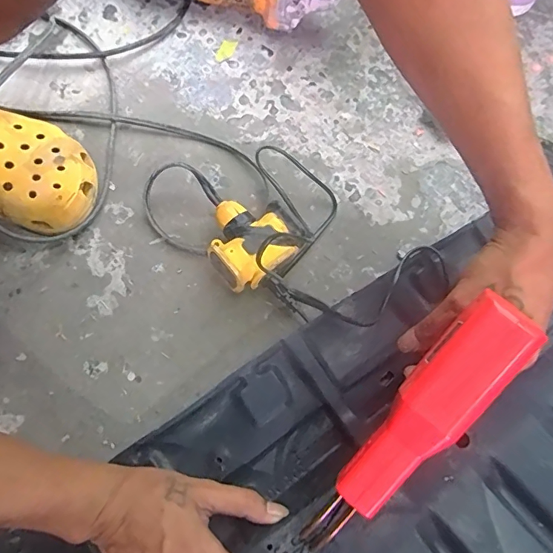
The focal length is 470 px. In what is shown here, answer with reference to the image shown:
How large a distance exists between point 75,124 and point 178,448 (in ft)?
1.209

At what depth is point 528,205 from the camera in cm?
30.2

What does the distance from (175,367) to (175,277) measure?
9.0cm

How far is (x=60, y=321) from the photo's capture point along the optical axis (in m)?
0.442

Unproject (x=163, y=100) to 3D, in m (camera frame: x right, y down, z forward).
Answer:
(-0.132, -0.206, 0.545)

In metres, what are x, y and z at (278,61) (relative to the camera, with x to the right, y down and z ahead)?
(0.002, -0.264, 0.572)

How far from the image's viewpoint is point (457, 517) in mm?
355

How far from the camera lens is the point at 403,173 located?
0.524 m

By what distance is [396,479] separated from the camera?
298mm

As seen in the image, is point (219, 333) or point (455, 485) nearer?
point (455, 485)

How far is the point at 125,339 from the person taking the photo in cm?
44.1

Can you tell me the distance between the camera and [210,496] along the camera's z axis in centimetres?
35.0

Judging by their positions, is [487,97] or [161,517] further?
[161,517]

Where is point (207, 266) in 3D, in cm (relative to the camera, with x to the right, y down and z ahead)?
(-7.0, -1.0, 47.2)

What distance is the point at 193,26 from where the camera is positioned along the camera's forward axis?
586 millimetres

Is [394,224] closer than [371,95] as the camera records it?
Yes

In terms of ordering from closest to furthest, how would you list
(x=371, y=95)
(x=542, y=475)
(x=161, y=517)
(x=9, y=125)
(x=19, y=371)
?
(x=161, y=517) < (x=542, y=475) < (x=19, y=371) < (x=9, y=125) < (x=371, y=95)

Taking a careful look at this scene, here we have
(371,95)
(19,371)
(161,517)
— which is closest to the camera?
(161,517)

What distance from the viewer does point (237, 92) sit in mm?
553

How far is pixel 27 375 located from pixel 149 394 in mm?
112

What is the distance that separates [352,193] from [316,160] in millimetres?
58

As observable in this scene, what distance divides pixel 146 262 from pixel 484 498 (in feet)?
1.192

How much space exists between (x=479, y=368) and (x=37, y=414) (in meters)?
0.364
